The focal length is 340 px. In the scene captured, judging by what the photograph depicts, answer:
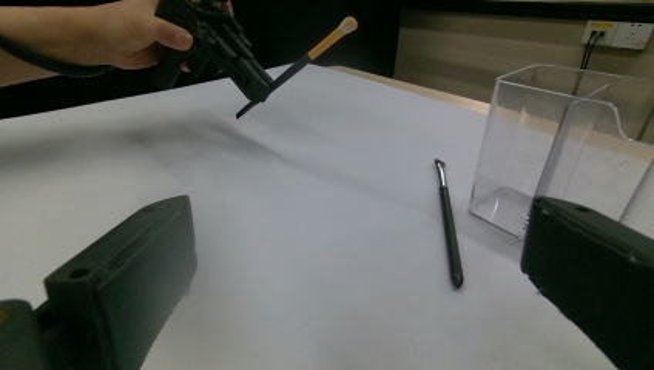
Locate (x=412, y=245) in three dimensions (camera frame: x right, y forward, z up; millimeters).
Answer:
(58, 225, -41)

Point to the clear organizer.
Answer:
(554, 145)

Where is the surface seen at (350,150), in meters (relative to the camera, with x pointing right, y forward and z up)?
(0.025, 0.348, 0.035)

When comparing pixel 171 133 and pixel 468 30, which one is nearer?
pixel 171 133

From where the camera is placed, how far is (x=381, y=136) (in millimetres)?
373

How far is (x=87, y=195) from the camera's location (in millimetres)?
296

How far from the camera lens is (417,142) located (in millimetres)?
357

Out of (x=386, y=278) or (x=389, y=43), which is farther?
(x=389, y=43)

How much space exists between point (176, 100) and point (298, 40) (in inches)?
23.21

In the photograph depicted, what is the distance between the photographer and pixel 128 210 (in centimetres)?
27.4

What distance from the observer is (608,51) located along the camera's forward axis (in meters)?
1.126

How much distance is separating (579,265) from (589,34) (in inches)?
57.41

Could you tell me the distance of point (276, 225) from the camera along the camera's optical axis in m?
0.249

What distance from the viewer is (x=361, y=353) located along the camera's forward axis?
0.162 meters

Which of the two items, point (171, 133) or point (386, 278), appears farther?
point (171, 133)

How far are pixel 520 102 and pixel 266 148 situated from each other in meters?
0.244

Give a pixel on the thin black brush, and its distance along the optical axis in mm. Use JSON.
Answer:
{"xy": [449, 224], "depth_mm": 233}

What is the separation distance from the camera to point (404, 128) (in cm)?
39.0
